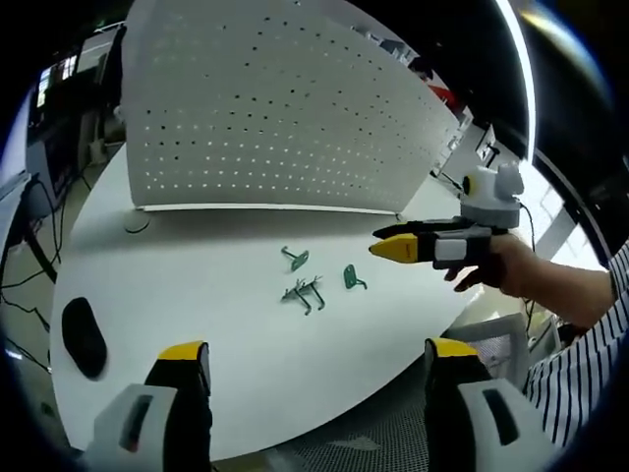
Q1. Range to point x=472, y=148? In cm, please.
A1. 364 centimetres

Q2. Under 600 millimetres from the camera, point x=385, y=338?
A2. yes

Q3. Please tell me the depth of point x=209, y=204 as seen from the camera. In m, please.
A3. 0.34 metres

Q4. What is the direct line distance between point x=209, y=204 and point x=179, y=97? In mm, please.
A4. 202 millimetres

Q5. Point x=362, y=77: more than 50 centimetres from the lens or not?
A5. no

